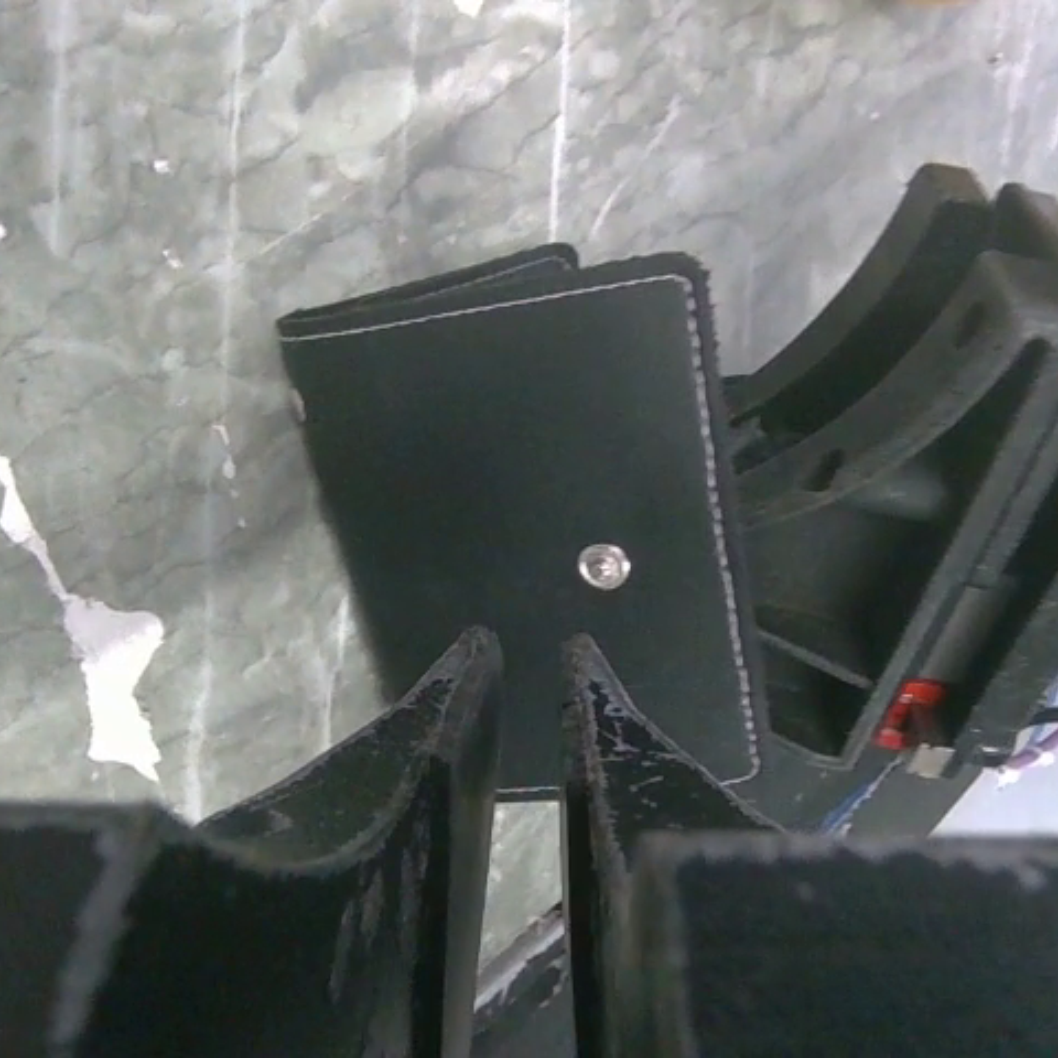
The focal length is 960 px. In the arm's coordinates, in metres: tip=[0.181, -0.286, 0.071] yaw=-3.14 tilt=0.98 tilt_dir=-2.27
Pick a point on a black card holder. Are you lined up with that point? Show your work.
Black card holder: pixel (510, 384)
Spot straight below the gripper: (399, 601)
Offset right in the picture ≈ 0.006 m
Offset up in the picture ≈ 0.040 m
Picture right, in the arm's axes = (cos(yaw), sin(yaw)) = (cos(-3.14), sin(-3.14)) = (-1.000, -0.002)
Picture up, in the arm's axes = (-sin(yaw), cos(yaw)) = (0.002, -1.000)
Move = offset right × picture right + offset up × picture up = 0.006 × (-1.000, -0.002) + 0.040 × (0.002, -1.000) = (-0.006, -0.040) m
Target = tip + move = (0.181, -0.286) + (-0.006, -0.040) = (0.175, -0.326) m
Distance to move = √((-0.006)² + (-0.040)²) = 0.040 m
Lined up (within 0.02 m)? 0.040 ≥ 0.02, so no
